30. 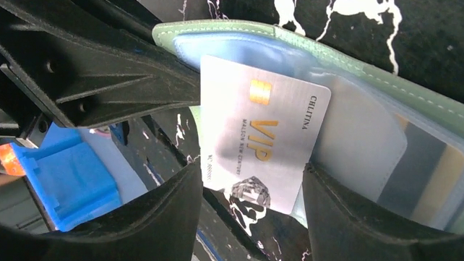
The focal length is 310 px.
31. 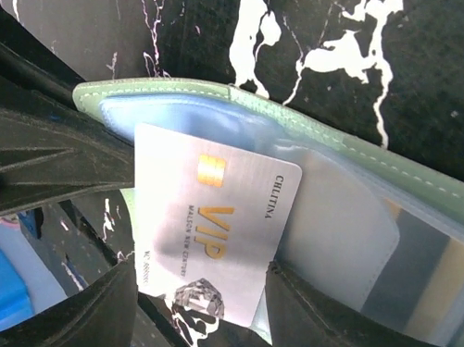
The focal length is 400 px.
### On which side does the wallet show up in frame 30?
right

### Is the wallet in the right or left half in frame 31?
right

